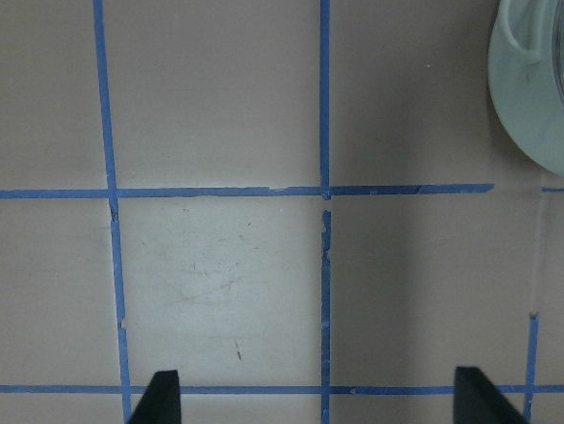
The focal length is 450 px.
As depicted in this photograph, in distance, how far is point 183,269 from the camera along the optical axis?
20.23 inches

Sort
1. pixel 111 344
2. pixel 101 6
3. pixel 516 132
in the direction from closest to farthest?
1. pixel 516 132
2. pixel 101 6
3. pixel 111 344

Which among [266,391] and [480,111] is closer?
[480,111]

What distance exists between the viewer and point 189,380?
53.4 centimetres

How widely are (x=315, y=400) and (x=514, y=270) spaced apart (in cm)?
27.5

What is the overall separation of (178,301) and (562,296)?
0.440m

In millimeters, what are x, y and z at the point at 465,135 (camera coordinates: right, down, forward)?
(197, -82, 487)

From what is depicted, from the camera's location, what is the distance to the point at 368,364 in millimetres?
528

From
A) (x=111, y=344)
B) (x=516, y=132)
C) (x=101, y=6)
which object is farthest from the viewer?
(x=111, y=344)

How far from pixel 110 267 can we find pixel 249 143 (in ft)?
0.705

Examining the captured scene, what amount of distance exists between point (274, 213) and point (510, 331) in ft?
0.998

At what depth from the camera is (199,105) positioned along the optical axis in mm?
487

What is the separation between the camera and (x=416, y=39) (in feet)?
1.552

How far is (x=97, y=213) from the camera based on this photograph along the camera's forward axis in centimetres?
50.6

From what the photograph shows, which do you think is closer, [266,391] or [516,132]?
[516,132]

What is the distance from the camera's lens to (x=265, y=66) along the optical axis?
1.574ft

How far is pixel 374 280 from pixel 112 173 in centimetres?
31.8

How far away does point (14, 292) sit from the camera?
52.2 centimetres

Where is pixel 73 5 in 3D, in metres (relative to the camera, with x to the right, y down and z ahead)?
(-0.219, -0.217, 0.473)

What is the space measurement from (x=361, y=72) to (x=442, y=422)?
418 mm

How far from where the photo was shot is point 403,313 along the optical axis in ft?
1.700

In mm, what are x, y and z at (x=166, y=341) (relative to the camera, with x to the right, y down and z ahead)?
(-136, 153, 527)

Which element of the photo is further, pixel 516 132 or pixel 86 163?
pixel 86 163
